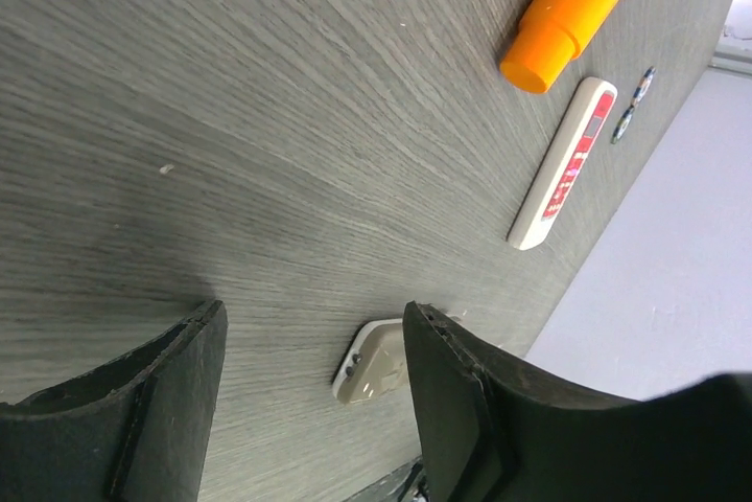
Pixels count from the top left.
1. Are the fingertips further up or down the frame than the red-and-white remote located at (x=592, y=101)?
The fingertips are further down in the frame.
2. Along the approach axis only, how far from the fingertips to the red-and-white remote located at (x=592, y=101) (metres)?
The red-and-white remote located at (x=592, y=101) is 0.193 m ahead.
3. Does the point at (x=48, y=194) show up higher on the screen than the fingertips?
Yes.
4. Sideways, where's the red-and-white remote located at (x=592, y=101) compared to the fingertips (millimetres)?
Probably 184 mm right.
